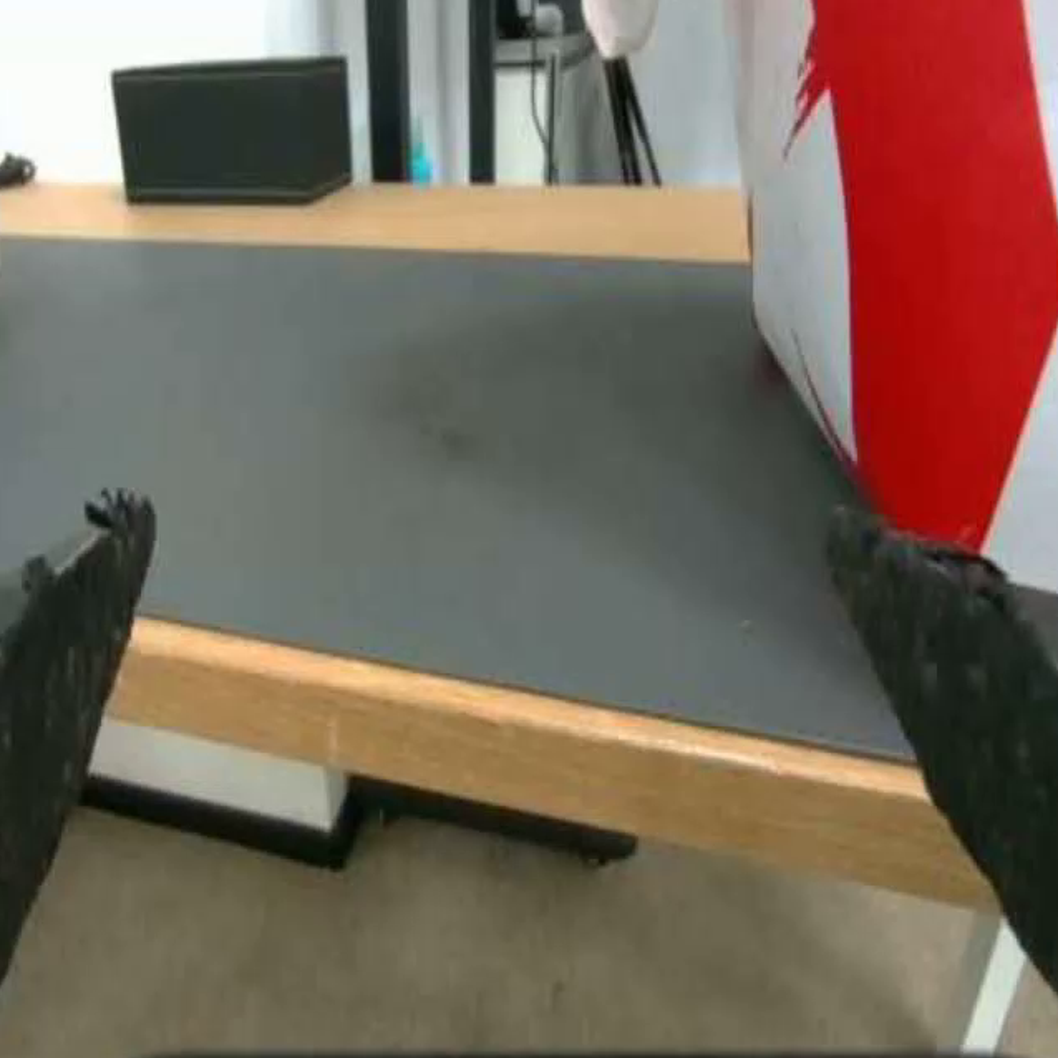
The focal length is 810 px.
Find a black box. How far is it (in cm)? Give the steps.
Position in the image: (213, 131)
Endpoints: (120, 140), (348, 128)
Apparent size = sqrt((348 - 120)^2 + (140 - 128)^2) = 228 px
Actual size: about 22.4 cm
Depth = focal length * actual size / apparent size = 810 * 22.4 / 228 = 79.6 cm
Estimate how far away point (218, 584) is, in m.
0.28
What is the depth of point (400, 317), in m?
0.48
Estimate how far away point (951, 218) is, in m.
0.18
